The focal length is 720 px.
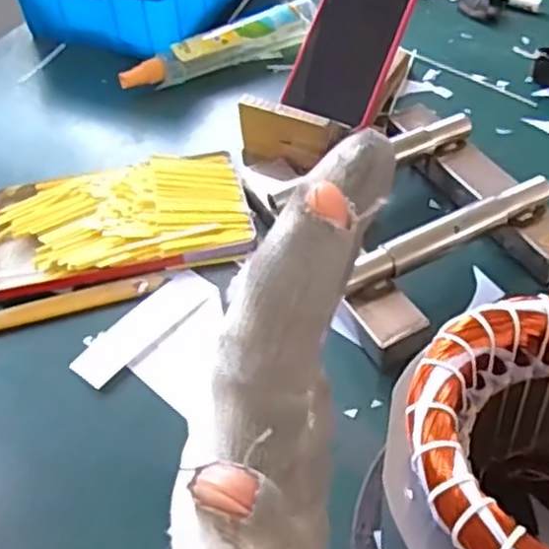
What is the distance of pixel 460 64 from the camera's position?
27.38 inches

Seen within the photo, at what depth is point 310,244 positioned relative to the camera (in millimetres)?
145

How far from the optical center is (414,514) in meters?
0.303

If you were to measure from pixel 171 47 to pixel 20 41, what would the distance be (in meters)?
0.195

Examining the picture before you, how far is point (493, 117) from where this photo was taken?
635 mm

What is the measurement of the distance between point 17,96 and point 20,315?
1.071ft

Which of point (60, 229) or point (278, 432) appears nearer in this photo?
point (278, 432)

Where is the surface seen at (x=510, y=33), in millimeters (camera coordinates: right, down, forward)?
(243, -249, 723)

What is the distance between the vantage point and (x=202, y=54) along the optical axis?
686mm

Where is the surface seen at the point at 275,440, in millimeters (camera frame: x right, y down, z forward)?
(0, 36, 164)

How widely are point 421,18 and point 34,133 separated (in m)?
0.432

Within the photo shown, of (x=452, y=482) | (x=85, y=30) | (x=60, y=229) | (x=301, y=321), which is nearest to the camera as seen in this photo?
(x=301, y=321)

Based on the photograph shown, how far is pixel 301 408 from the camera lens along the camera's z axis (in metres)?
0.166

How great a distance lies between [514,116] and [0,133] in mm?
514

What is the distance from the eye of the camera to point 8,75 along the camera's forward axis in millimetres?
732

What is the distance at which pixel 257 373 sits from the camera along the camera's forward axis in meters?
0.156

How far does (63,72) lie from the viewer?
29.45 inches

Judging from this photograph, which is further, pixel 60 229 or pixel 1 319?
pixel 60 229

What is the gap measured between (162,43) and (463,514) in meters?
0.557

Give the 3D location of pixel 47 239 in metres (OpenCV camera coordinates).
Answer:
(-0.172, -0.027, 0.549)

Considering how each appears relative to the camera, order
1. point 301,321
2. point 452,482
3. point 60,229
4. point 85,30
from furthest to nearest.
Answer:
1. point 85,30
2. point 60,229
3. point 452,482
4. point 301,321

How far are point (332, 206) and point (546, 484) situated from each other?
1.019 ft
